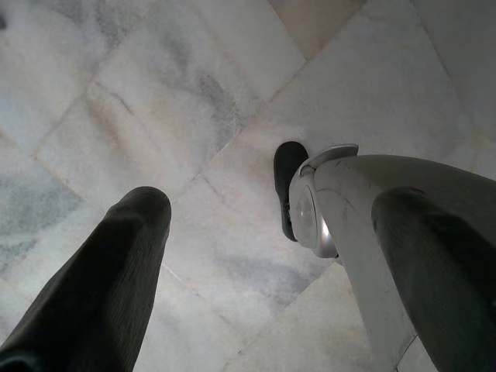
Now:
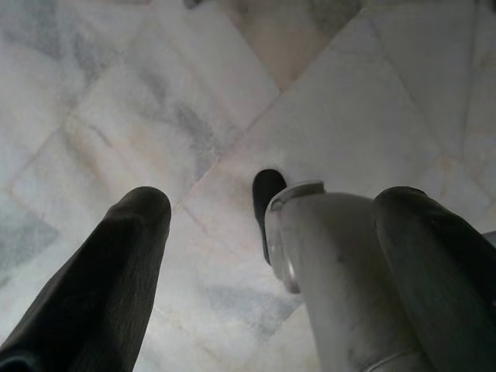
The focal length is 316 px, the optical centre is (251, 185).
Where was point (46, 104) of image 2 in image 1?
[69, 69]
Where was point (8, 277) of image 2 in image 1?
[35, 240]
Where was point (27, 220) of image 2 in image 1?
[52, 185]
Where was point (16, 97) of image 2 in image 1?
[40, 62]
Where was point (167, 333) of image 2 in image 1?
[185, 300]
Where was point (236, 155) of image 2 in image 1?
[258, 126]
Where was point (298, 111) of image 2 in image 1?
[324, 82]
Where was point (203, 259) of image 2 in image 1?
[221, 229]
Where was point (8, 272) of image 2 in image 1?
[35, 235]
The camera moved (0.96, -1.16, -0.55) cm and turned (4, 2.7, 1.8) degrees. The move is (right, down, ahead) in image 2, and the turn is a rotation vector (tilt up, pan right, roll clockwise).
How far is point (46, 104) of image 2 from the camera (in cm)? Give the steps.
In image 1: (69, 69)
Lens distortion: small
Without the rotation = (69, 69) rotated by (-4, -2.7, -1.8) degrees = (50, 96)
Shift in y = 96 − 104 = -8 px, too small to triangulate
Depth by eye ≈ 57.9 cm
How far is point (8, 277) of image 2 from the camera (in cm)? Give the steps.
In image 1: (35, 240)
Lens distortion: small
Without the rotation = (35, 240) rotated by (-4, -2.7, -1.8) degrees = (11, 273)
Shift in y = 273 − 277 = -4 px, too small to triangulate
Depth by eye ≈ 59.2 cm
